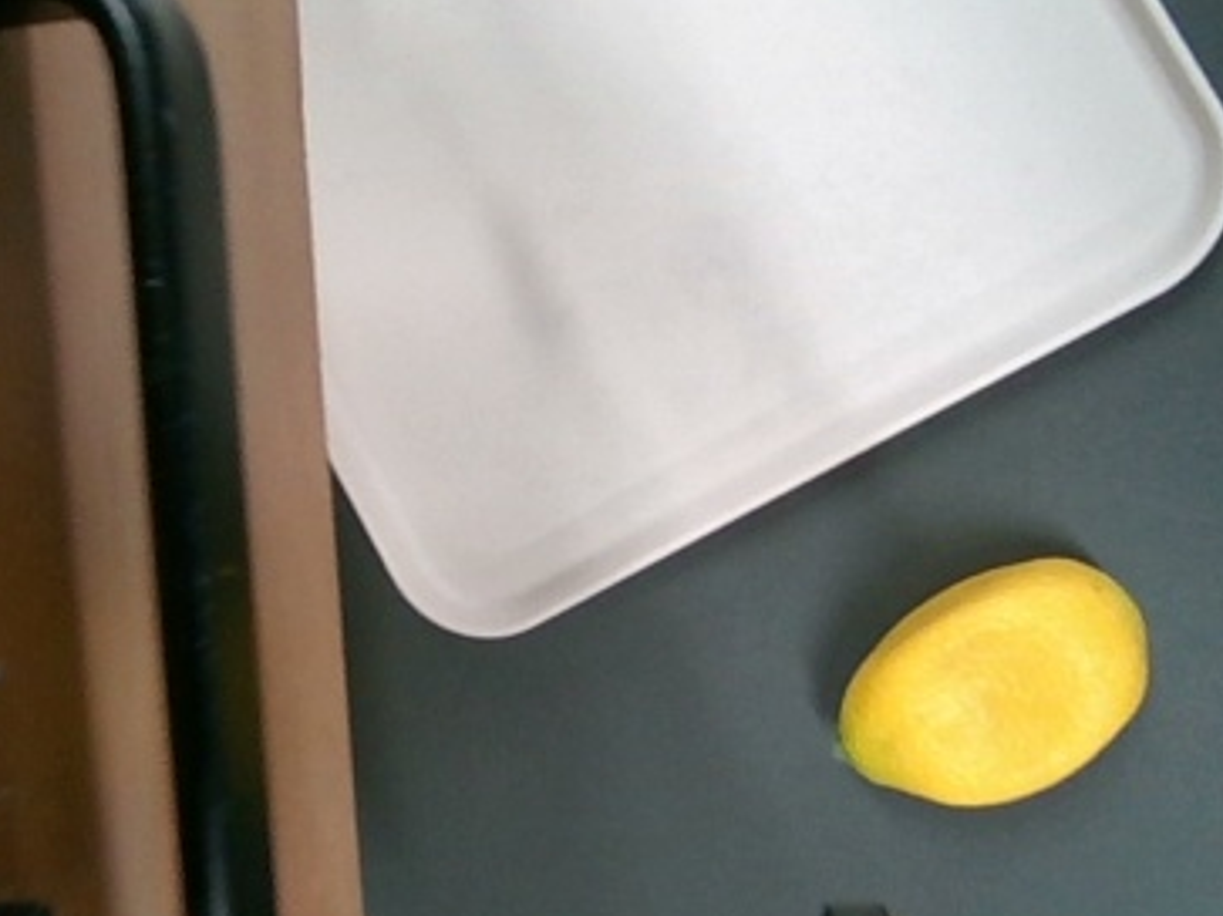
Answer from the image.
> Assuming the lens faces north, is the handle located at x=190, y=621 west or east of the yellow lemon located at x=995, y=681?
West.
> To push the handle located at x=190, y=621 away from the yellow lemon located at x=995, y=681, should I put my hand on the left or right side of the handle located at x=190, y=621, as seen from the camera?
Right.
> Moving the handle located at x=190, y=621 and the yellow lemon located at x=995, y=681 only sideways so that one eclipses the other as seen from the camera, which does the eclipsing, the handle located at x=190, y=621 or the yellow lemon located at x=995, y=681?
The handle.
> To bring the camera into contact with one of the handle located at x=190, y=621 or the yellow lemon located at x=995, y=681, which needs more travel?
The yellow lemon.
